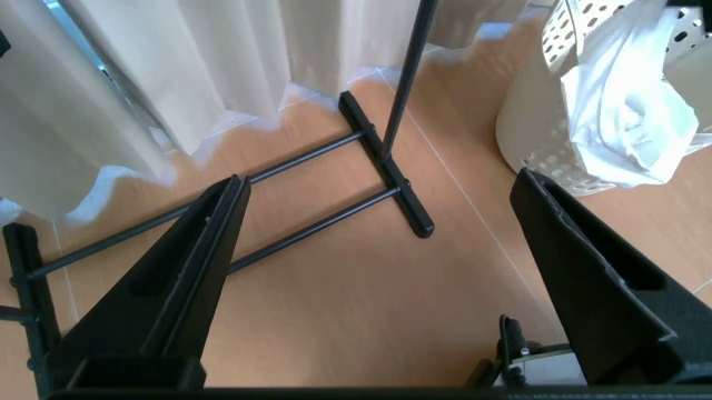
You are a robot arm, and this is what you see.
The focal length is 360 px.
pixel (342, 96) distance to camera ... 90 cm
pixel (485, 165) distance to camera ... 88 cm
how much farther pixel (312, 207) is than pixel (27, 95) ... 25 cm
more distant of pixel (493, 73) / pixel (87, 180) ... pixel (493, 73)
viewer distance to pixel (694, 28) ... 72 cm
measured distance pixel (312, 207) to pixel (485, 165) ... 43 cm
